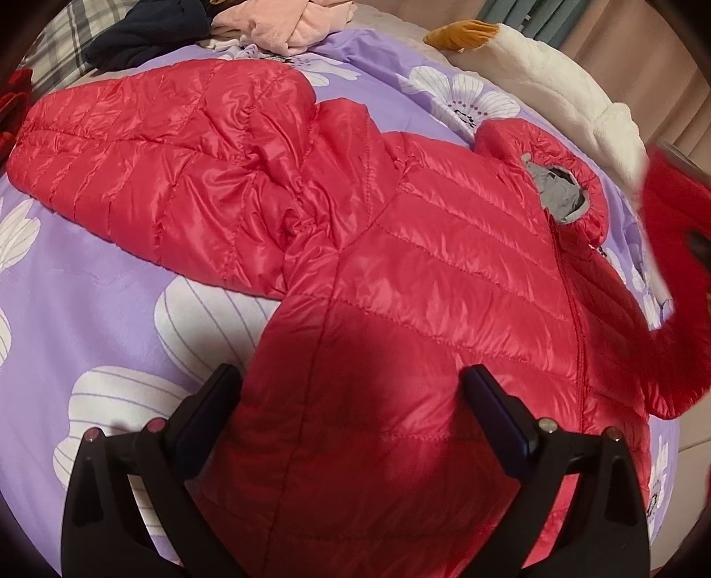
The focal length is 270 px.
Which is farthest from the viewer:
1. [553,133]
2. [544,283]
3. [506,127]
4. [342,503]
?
[553,133]

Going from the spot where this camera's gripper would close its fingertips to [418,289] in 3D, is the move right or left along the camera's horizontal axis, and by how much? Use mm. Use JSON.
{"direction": "right", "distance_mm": 27}

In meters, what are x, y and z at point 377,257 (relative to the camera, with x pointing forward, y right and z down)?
(0.113, 0.009, -0.014)

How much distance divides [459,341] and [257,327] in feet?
0.28

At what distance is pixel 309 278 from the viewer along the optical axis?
10.0 cm

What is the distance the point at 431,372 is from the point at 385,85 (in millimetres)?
389

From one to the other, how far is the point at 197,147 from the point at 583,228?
1.140 feet

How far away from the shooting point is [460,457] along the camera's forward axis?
0.08m

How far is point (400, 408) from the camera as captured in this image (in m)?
0.09

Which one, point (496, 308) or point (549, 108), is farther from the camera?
point (549, 108)

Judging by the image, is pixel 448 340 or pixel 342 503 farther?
pixel 448 340

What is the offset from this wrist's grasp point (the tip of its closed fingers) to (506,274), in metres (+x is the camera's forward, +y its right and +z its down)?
(0.016, 0.091, -0.046)

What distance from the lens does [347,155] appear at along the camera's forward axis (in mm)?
128

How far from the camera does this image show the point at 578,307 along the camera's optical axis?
0.17 metres

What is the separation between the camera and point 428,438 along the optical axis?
0.09 meters

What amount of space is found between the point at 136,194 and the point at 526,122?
18.38 inches

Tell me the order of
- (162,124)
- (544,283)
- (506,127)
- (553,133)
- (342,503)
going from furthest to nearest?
(553,133)
(506,127)
(544,283)
(162,124)
(342,503)

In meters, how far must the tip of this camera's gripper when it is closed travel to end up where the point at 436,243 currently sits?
0.07

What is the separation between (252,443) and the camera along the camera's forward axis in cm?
7.5

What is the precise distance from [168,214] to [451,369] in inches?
5.47

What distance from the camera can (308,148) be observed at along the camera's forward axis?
0.12 m

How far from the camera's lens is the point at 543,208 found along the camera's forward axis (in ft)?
0.74

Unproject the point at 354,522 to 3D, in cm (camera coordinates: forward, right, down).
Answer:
(6.4, 0.0, 7.2)

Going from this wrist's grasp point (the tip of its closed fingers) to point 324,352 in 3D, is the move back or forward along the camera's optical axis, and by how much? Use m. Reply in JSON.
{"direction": "back", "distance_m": 0.042}

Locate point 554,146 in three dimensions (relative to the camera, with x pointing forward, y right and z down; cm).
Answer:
(29.2, 30.6, -22.5)

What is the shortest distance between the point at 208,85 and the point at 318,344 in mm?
154

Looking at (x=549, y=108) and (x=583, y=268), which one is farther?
(x=549, y=108)
